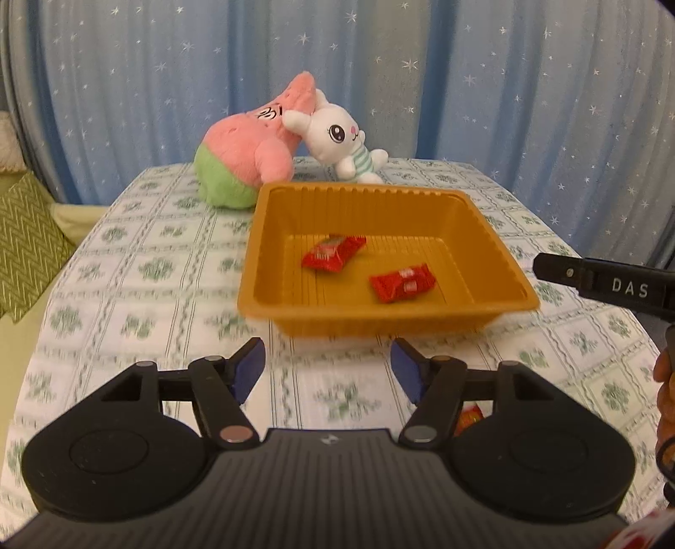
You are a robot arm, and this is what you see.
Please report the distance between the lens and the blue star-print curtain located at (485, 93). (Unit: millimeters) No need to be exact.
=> Roughly 621 millimeters
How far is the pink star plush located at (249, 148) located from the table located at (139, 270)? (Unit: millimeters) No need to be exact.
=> Roughly 212 millimeters
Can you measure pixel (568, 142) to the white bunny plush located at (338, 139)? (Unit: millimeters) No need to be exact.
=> Roughly 706 millimeters
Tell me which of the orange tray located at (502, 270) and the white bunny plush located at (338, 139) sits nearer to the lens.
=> The orange tray
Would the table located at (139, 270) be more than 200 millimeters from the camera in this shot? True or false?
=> True
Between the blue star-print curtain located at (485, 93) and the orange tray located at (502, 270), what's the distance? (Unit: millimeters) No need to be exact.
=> Roughly 578 millimeters
